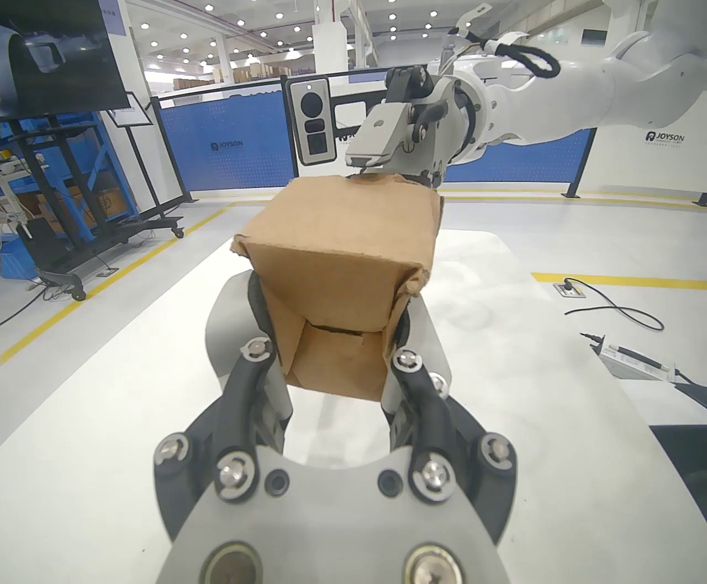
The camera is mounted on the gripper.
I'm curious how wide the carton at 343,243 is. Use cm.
About 6.9 centimeters
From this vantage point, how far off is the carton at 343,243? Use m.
About 0.101 meters
